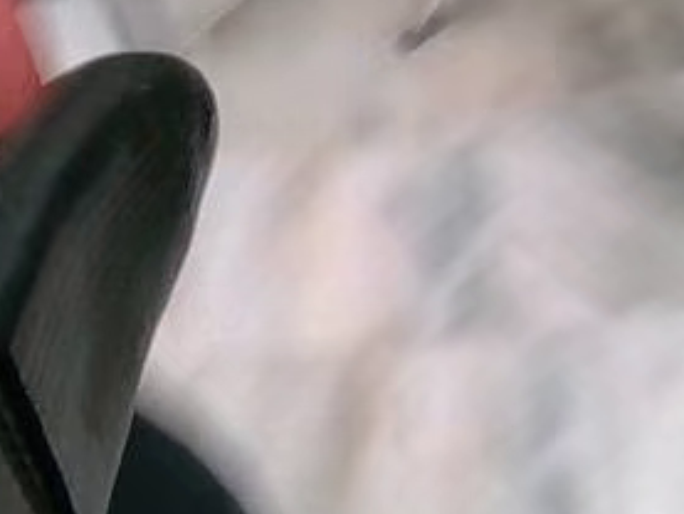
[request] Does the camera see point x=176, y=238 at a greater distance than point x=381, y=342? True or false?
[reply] false
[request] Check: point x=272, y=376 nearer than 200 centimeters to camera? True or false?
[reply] true
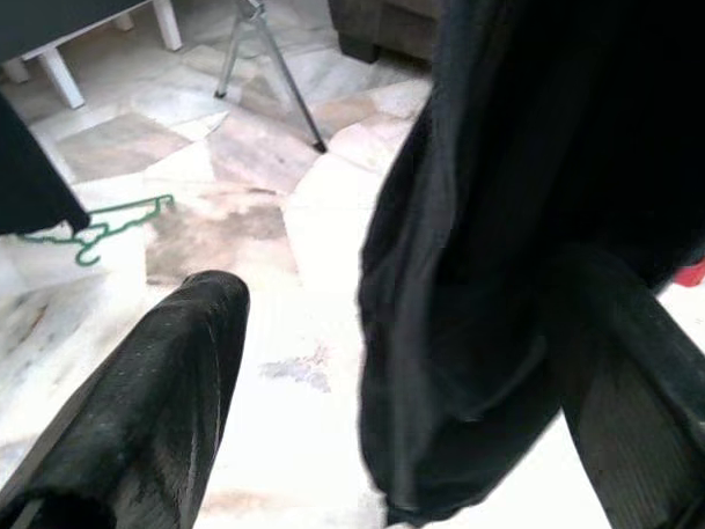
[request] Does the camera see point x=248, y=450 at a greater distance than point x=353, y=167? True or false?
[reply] false
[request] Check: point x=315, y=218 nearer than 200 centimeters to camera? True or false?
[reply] true
